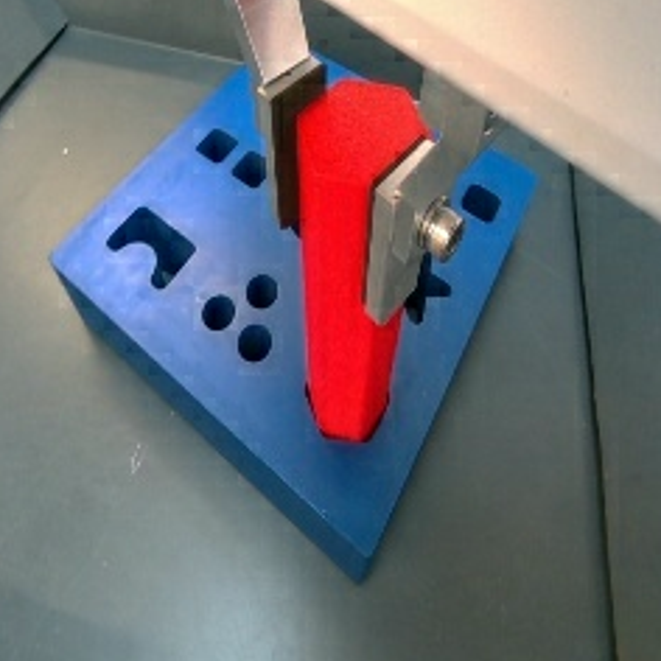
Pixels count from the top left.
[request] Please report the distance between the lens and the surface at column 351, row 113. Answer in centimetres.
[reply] About 12.8 centimeters.
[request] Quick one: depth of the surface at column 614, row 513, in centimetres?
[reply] About 24.6 centimeters.
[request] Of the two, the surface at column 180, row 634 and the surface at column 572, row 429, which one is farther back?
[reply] The surface at column 572, row 429.
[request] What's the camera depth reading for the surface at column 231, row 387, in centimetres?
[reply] About 22.6 centimeters.
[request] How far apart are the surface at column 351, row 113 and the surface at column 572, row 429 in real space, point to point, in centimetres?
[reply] About 23.0 centimeters.
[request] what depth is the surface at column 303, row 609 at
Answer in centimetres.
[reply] About 22.9 centimeters.
